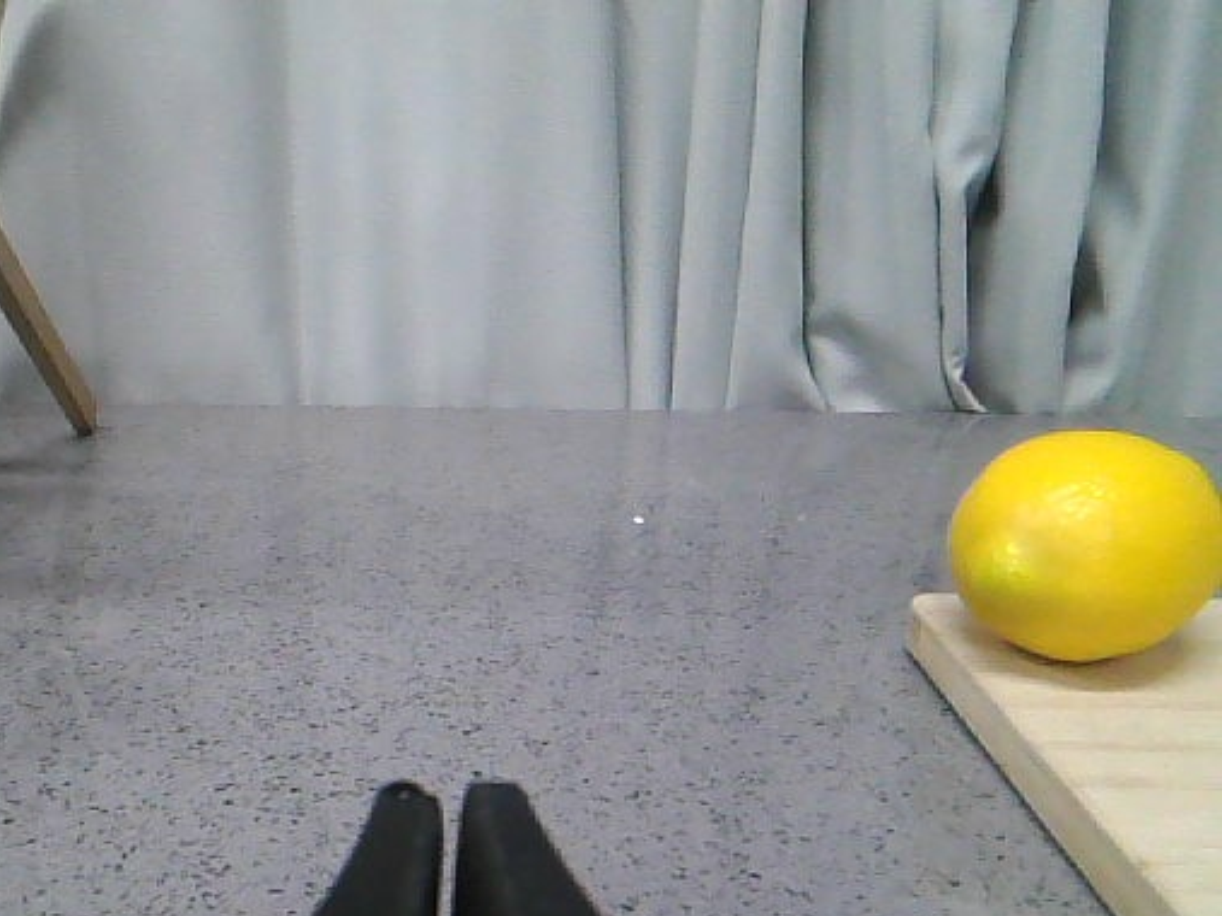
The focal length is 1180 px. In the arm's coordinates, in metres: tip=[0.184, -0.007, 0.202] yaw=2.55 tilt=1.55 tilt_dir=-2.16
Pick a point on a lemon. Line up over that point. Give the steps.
Lemon: pixel (1085, 536)
Spot straight below the gripper: below the image
Gap right in the image ≈ 0.170 m
Gap up in the image ≈ 0.197 m
Image right, in the arm's axes = (cos(yaw), sin(yaw)) = (cos(2.55), sin(2.55)) = (-0.830, 0.558)
Image up, in the arm's axes = (-sin(yaw), cos(yaw)) = (-0.558, -0.830)
Move = gap right · image right + gap up · image up = 0.170 · (-0.830, 0.558) + 0.197 · (-0.558, -0.830) = (-0.251, -0.069) m
Target = tip + move = (0.184, -0.007) + (-0.251, -0.069) = (-0.067, -0.076) m
Length of the move = √((-0.251)² + (-0.069)²) = 0.260 m
Lined up before moving (within 0.02 m)? 0.260 ≥ 0.02, so no
